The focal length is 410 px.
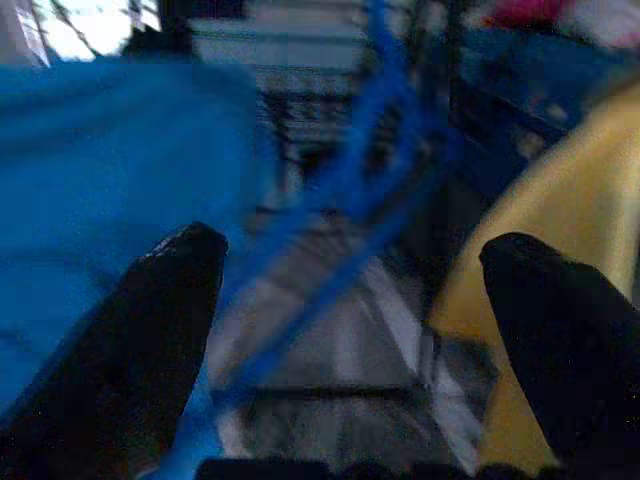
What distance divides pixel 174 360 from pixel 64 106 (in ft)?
0.757

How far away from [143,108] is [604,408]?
28.7 centimetres

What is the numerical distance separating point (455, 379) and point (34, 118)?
943 millimetres

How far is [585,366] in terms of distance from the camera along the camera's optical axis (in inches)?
2.62

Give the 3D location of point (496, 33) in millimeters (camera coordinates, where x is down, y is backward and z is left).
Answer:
(-404, -808, -353)

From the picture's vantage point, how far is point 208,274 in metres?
0.089

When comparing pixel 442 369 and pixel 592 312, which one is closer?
pixel 592 312

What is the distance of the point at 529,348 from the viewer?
0.272 feet

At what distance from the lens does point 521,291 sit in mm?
84

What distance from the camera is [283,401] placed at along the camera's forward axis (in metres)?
0.877

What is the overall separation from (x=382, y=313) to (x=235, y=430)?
467 millimetres

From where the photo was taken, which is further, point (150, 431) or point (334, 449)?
point (334, 449)

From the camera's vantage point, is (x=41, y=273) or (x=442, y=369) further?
(x=442, y=369)

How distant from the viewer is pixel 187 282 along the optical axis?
0.259 ft

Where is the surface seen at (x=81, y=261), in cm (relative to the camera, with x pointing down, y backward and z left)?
(1.8, -26.4, 15.7)

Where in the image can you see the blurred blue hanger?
(371, 180)

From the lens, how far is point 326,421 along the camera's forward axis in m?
0.848

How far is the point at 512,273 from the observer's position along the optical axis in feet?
0.289
